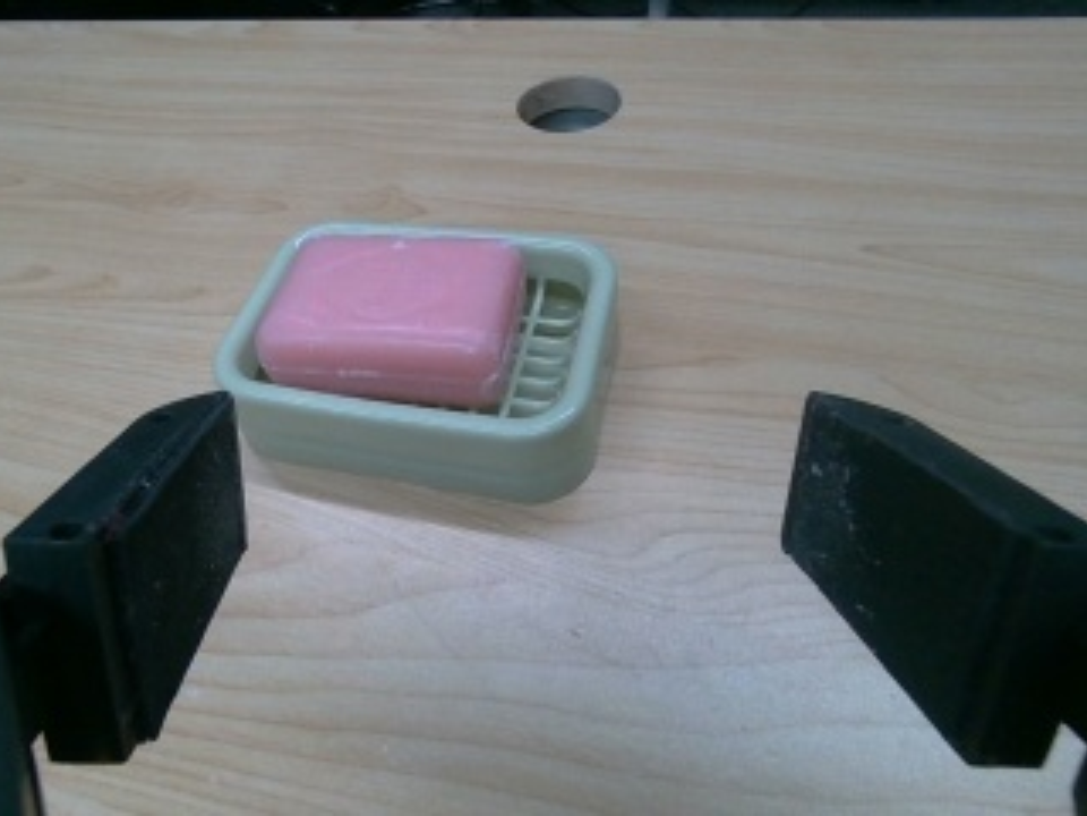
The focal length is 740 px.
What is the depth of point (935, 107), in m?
0.31
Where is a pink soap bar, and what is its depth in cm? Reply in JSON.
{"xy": [392, 314], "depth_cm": 22.1}
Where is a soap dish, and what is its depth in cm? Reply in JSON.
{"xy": [507, 450], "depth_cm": 20.7}
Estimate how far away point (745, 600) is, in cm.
19.8
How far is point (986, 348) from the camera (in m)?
0.23
